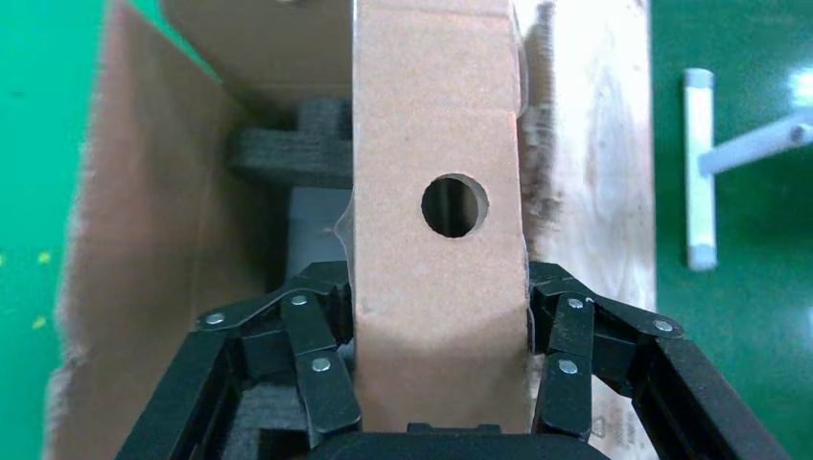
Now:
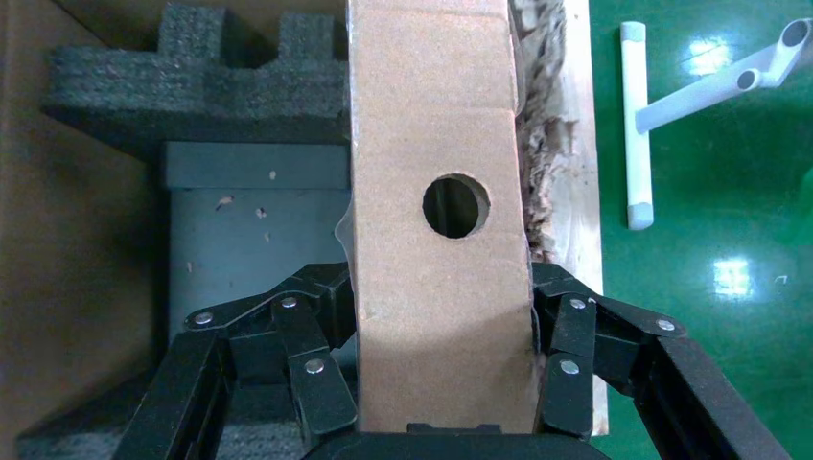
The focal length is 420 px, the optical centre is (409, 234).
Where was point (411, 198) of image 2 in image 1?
moved
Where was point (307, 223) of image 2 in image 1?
hidden
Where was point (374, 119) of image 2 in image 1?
moved
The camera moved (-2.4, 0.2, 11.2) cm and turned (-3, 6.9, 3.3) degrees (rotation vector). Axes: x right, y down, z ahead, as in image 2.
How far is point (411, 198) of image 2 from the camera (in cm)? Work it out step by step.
In image 1: it moved, so can't triangulate
Depth ≈ 11.9 cm
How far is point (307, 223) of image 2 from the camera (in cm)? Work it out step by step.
In image 1: hidden, so can't triangulate
Depth ≈ 34.1 cm
